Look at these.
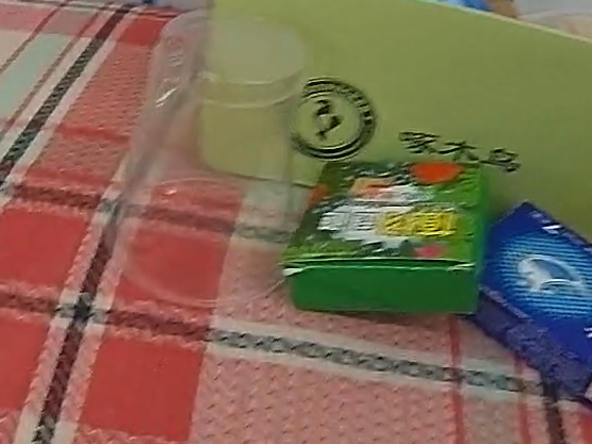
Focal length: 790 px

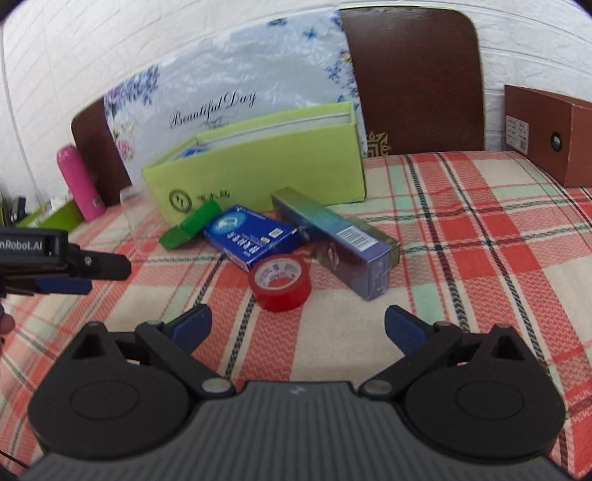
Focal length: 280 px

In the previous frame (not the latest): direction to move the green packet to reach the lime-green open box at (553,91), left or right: right
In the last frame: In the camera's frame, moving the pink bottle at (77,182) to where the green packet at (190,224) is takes 39.1cm right, 11.4cm down and 19.7cm back.
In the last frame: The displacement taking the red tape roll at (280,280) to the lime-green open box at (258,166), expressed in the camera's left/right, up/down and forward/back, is 2.9cm left, 10.9cm up and 8.3cm forward.
